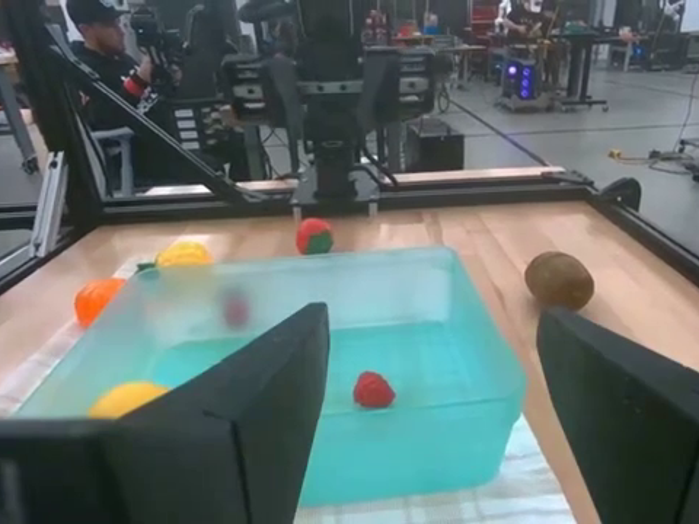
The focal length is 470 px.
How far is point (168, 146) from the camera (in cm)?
64.2
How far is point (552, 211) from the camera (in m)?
0.658
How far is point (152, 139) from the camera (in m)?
0.635
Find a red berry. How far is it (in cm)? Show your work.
Pixel: (374, 395)
Endpoints: (354, 390), (392, 390)
Size in pixels = 392 - 354 = 38 px
True size ≈ 2.5 cm
Depth = focal length · true size / size in pixels = 470 · 2.5 / 38 = 30.9 cm
